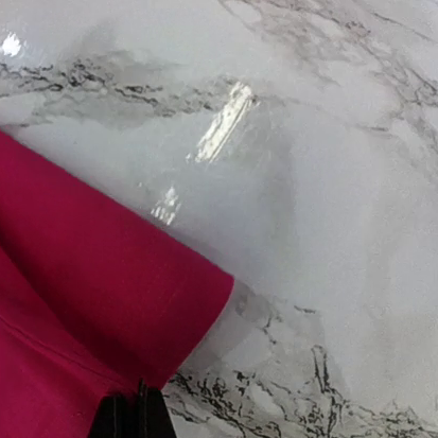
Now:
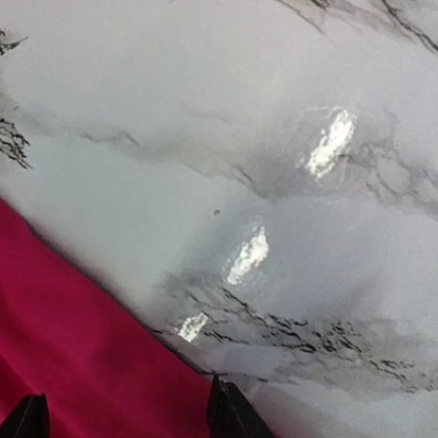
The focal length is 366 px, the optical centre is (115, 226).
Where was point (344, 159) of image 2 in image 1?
out of view
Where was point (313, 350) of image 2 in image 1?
[60, 88]
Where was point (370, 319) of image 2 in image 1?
[106, 53]
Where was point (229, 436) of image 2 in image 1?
on the gripper
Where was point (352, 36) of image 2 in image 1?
out of view
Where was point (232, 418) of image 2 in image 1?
on the gripper
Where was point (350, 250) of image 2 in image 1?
[81, 7]
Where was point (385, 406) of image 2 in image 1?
[144, 133]
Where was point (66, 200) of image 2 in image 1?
out of view
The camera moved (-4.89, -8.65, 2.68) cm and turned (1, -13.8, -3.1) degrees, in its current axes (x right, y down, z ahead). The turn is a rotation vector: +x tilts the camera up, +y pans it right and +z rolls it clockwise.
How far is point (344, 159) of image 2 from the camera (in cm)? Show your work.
Match in image 1: out of view, so can't triangulate
Depth by eye ≈ 9.2 cm
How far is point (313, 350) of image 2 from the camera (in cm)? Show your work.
Match in image 1: (60, 88)
Lens distortion: too large to triangulate
Depth by eye ≈ 9.9 cm
